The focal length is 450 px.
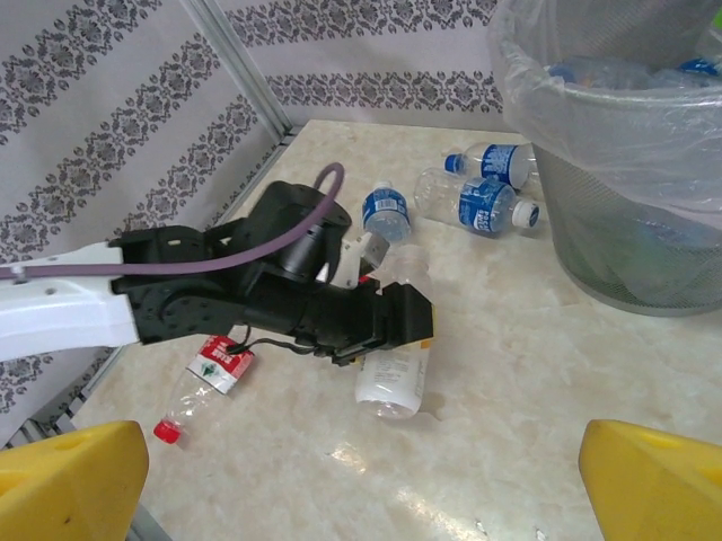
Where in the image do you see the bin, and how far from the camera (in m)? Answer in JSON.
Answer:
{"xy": [609, 225], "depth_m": 0.370}

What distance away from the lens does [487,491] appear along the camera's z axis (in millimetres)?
418

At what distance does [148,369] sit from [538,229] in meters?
0.61

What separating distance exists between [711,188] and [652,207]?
65 mm

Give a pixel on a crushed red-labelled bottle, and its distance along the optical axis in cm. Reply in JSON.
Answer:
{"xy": [210, 378], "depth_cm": 58.4}

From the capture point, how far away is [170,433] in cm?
56.5

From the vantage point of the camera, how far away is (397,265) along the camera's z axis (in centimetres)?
52.9

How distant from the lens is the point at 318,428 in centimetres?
52.2

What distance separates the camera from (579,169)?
0.33 meters

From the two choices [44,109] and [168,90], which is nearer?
[44,109]

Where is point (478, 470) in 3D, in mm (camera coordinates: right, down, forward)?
(115, 191, 431)

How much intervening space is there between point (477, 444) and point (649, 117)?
0.33m

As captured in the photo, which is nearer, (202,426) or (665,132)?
(665,132)

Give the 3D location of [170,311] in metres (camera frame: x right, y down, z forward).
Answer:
(-0.128, 0.025, 0.298)

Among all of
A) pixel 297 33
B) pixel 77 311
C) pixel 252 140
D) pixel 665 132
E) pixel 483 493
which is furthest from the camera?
pixel 252 140

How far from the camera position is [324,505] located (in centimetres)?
47.0

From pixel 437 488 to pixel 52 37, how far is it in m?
0.79

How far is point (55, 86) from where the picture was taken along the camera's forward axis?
65.7cm

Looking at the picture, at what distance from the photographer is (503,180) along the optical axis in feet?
1.90
